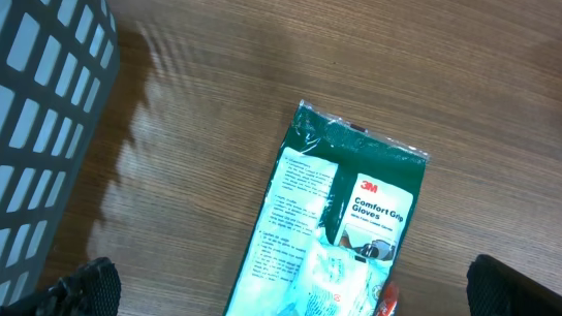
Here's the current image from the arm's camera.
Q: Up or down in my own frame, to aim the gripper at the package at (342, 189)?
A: Down
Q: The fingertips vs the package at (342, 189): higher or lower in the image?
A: Lower
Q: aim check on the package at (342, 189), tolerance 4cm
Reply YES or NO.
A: NO
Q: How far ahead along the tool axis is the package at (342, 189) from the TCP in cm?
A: About 18.6cm
